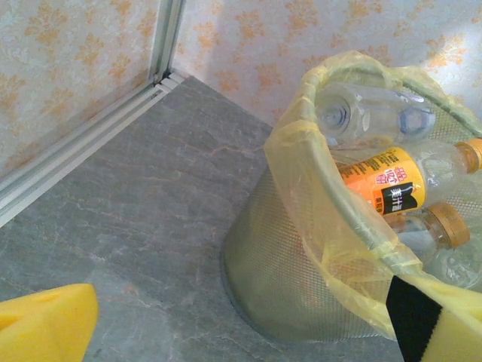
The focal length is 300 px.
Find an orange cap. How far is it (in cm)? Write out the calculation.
Position in the image: (453, 222)
Edge pixels: (443, 227), (460, 216)
Apparent size = sqrt((460 - 443)^2 + (227 - 216)^2) = 20 px
True size ≈ 1.7 cm
Depth = focal length * true size / apparent size = 300 * 1.7 / 20 = 25.5 cm
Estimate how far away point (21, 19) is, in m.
0.322
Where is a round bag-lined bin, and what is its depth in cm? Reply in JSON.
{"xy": [312, 259], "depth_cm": 21.3}
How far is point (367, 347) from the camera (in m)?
0.440
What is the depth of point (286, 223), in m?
0.254
